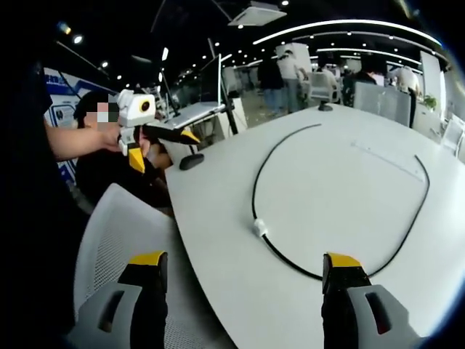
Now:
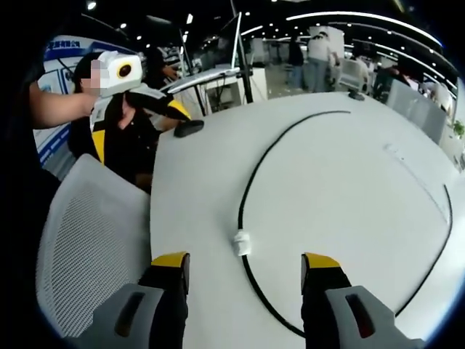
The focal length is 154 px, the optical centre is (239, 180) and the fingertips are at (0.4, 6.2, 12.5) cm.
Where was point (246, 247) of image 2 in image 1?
[264, 229]
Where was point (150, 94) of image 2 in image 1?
[163, 127]
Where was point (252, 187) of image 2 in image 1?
[256, 192]
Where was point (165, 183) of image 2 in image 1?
[185, 204]
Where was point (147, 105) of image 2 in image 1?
[162, 136]
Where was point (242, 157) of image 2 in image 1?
[242, 175]
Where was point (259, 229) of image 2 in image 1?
[270, 218]
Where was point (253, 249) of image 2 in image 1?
[269, 229]
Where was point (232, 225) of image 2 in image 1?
[249, 217]
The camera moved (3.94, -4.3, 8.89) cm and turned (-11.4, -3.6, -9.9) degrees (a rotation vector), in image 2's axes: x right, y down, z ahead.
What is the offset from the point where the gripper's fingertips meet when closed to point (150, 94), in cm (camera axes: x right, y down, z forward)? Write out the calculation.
Same point in image 1: (163, 127)
Lens distortion: too large to triangulate
Depth by eye: about 19.9 cm
Right of the camera: about -15.2 cm
Down from the camera: about -14.5 cm
Offset = (right, down, depth) - fingertips = (-15.2, -14.5, 19.9) - (0.4, 6.2, 12.5) = (-15.6, -20.7, 7.4) cm
Between the fingers? no
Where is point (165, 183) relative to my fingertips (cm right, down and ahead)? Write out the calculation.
Same point in image 1: (185, 204)
Lens distortion: too large to triangulate
Depth by eye: about 29.6 cm
Right of the camera: about -15.6 cm
Down from the camera: about 0.7 cm
Offset = (right, down, depth) - fingertips = (-15.6, 0.7, 29.6) - (0.4, 6.2, 12.5) = (-16.0, -5.5, 17.1) cm
Between the fingers? no
